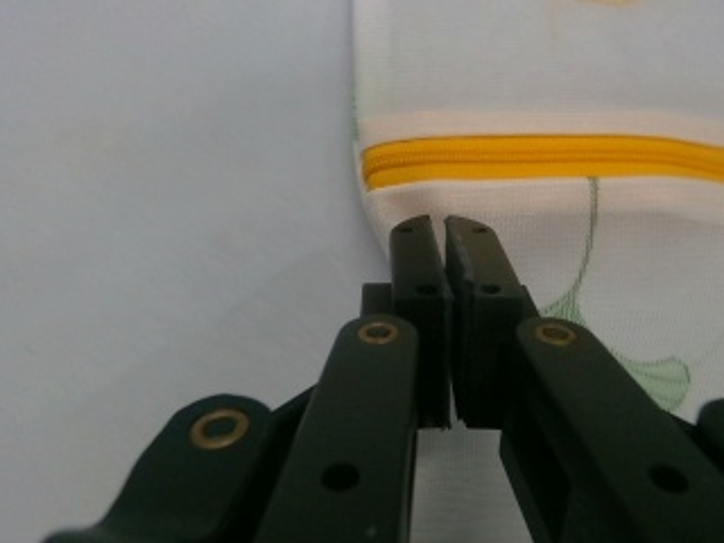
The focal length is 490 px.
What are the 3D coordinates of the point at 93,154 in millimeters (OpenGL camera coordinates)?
(-69, 30, -134)

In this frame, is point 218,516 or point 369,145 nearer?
point 218,516

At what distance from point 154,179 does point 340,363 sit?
0.282 feet

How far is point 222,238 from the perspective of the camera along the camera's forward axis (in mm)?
126

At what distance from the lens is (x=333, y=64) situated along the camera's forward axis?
137 mm

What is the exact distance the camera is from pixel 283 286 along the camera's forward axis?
0.407ft

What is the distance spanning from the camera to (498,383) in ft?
0.274

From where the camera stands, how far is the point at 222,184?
0.427ft

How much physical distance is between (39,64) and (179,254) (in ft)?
0.237

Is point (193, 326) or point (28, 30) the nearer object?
point (193, 326)

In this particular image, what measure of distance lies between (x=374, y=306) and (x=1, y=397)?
8.9 cm

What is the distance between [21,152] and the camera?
0.135 m

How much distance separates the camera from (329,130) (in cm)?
12.8

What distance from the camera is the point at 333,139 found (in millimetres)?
127

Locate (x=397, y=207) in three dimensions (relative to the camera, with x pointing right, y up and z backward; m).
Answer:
(0.009, 0.016, -0.123)

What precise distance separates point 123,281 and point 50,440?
0.122 feet

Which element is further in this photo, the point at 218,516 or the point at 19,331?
the point at 19,331

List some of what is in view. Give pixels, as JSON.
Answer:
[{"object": "cloth", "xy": [661, 281]}]
